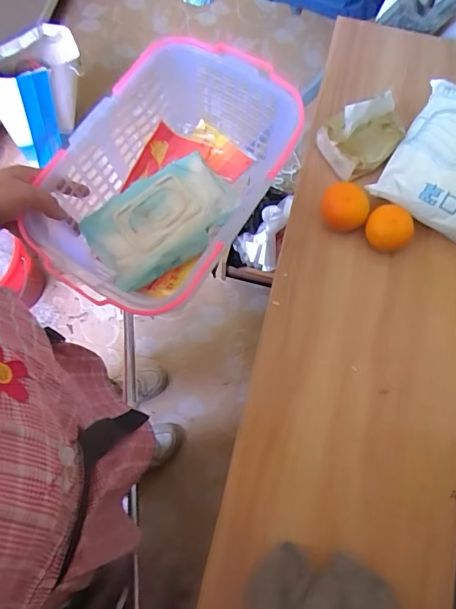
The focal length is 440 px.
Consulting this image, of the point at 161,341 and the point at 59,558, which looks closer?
the point at 59,558

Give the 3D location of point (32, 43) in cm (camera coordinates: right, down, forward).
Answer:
(-52.2, -69.7, 118.9)

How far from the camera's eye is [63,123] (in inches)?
51.43

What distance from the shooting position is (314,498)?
24.66 inches

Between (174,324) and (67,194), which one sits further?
(174,324)

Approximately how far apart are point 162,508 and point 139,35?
5.001 ft

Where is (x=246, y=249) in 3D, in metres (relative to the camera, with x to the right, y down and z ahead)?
(0.050, -0.147, 1.192)

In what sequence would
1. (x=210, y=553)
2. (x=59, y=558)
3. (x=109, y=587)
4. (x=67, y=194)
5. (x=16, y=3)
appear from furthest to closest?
1. (x=16, y=3)
2. (x=109, y=587)
3. (x=210, y=553)
4. (x=67, y=194)
5. (x=59, y=558)

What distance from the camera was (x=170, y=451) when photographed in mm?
1283

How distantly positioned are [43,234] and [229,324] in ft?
3.094

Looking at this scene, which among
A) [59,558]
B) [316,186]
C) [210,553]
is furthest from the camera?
[316,186]

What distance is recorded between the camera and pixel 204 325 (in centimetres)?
138.9

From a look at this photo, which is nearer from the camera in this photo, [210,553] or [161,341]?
[210,553]

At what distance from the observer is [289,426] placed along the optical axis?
65.4cm

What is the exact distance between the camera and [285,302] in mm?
676

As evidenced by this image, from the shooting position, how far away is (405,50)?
2.674 ft

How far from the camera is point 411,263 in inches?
26.32

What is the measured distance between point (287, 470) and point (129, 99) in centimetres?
53.6

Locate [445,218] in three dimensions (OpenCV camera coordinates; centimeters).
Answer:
(31.6, -12.5, 64.7)

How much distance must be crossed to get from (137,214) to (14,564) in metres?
0.382

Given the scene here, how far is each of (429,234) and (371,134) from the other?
176 millimetres

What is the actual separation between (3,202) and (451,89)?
0.668 metres

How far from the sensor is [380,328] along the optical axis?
25.81 inches
